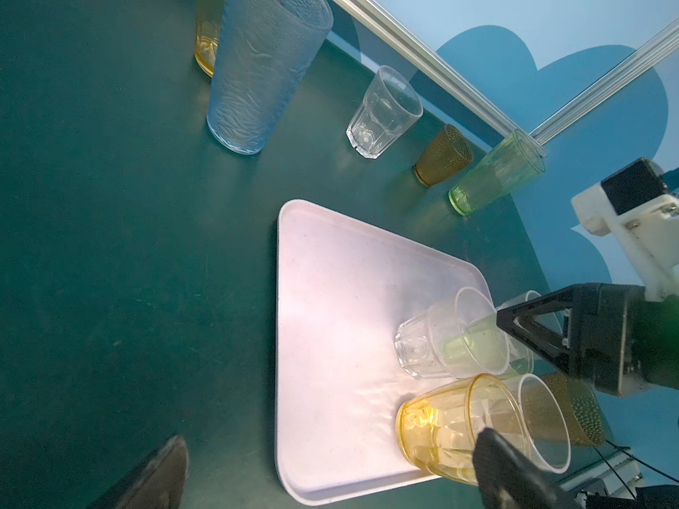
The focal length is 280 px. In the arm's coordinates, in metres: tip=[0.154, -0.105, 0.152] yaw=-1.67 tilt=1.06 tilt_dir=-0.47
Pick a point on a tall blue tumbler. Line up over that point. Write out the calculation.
Tall blue tumbler: pixel (274, 32)
Where the gripper would land: (217, 442)
Error right in the picture ≈ -0.031 m, ignoring height (the point only appears right of the landing spot because of the viewpoint)
Error up in the picture ≈ 0.244 m
Picture right, in the arm's axes = (cos(yaw), sin(yaw)) = (cos(-1.67), sin(-1.67)) = (-0.099, -0.995)
Picture up, in the arm's axes = (-sin(yaw), cos(yaw)) = (0.995, -0.099)
Move = error right × picture right + error up × picture up = -0.031 × (-0.099, -0.995) + 0.244 × (0.995, -0.099) = (0.246, 0.007) m
New position = tip + move = (0.154, -0.105) + (0.246, 0.007) = (0.400, -0.098) m
Length of the move = √(0.246² + 0.007²) = 0.246 m
Already lined up (within 0.02 m)? 0.246 ≥ 0.02, so no
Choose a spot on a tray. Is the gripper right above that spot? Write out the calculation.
Tray: pixel (359, 278)
Where the gripper would land: (217, 442)
Error right in the picture ≈ 0.133 m
Error up in the picture ≈ 0.154 m
Picture right, in the arm's axes = (cos(yaw), sin(yaw)) = (cos(-1.67), sin(-1.67)) = (-0.099, -0.995)
Picture up, in the arm's axes = (-sin(yaw), cos(yaw)) = (0.995, -0.099)
Move = error right × picture right + error up × picture up = 0.133 × (-0.099, -0.995) + 0.154 × (0.995, -0.099) = (0.140, -0.148) m
New position = tip + move = (0.154, -0.105) + (0.140, -0.148) = (0.294, -0.253) m
Length of the move = √(0.140² + (-0.148)²) = 0.204 m
Lined up (within 0.02 m)? 0.204 ≥ 0.02, so no
